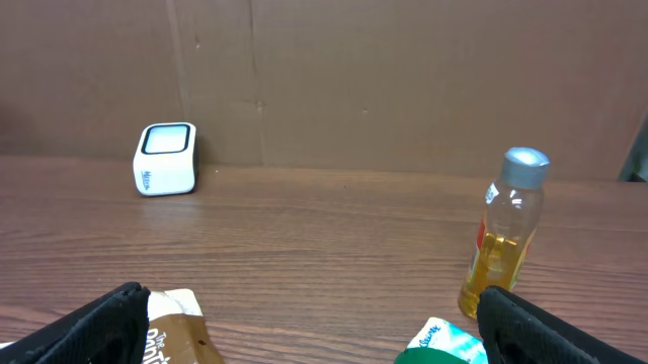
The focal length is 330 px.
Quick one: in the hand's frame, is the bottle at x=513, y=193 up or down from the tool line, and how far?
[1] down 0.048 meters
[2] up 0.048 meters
1
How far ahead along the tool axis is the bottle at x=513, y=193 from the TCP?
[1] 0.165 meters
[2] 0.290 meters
1
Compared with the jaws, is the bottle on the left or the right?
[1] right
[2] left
1
